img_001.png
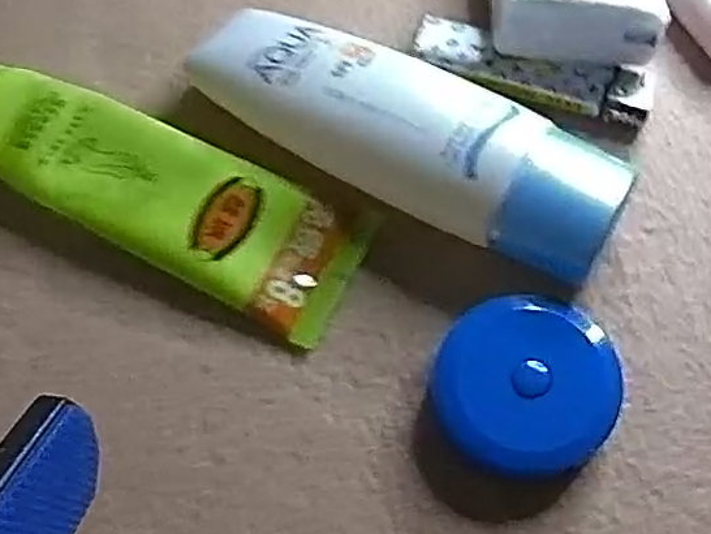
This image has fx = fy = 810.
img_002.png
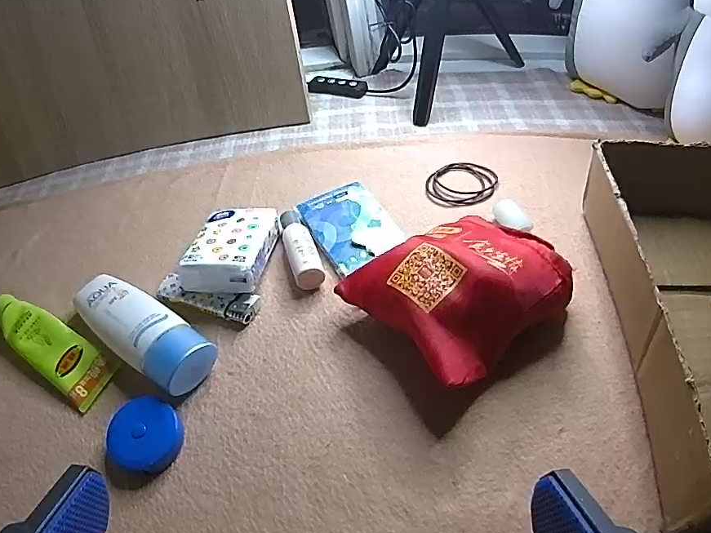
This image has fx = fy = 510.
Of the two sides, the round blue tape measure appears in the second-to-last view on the right.
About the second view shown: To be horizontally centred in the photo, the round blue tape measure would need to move right.
